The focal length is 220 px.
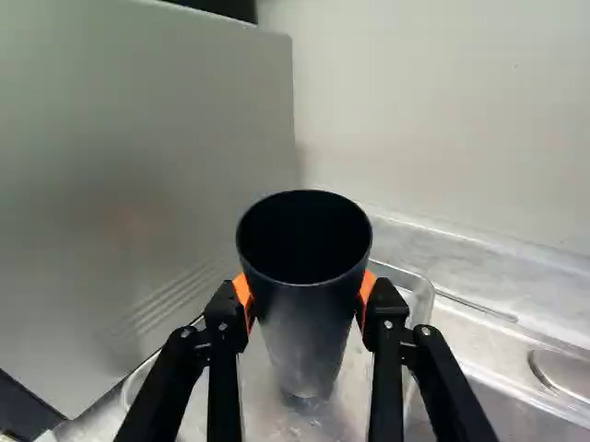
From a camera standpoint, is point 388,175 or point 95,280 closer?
point 95,280

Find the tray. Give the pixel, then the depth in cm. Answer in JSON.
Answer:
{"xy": [420, 290], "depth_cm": 31.5}

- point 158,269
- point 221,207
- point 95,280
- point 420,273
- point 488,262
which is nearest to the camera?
point 95,280

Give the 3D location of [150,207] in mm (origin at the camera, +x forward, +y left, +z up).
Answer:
(186, 129, 19)

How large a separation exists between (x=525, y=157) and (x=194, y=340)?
1.226ft

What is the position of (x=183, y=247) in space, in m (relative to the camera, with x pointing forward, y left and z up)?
(0.223, 0.121, -0.018)

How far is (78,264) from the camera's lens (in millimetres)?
155

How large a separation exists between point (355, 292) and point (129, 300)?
197 mm

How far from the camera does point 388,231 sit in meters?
0.357

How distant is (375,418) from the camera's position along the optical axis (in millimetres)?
82

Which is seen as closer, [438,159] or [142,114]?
[142,114]

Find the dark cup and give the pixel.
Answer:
(310, 318)

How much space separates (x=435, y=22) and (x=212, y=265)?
0.380 m

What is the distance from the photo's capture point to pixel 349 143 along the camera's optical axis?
354 mm

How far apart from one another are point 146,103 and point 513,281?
1.473ft

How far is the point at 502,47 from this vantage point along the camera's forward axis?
0.730 ft

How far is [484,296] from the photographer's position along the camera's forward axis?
1.028ft

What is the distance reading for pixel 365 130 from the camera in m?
0.333

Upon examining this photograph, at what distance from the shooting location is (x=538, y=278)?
0.894 ft
